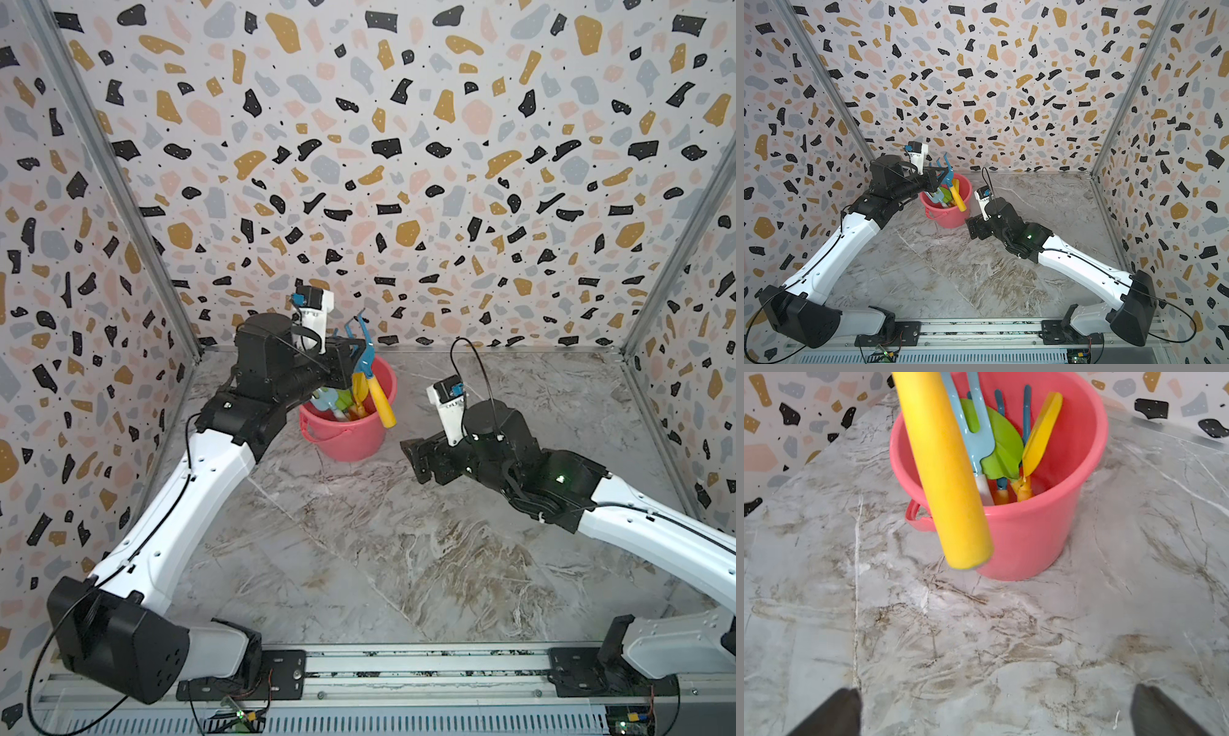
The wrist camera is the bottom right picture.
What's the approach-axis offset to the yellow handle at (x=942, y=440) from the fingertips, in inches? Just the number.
2.8
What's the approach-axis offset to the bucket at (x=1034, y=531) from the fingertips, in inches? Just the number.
7.8
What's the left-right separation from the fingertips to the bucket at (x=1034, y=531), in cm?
right: 3.1
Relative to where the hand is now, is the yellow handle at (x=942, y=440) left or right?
left
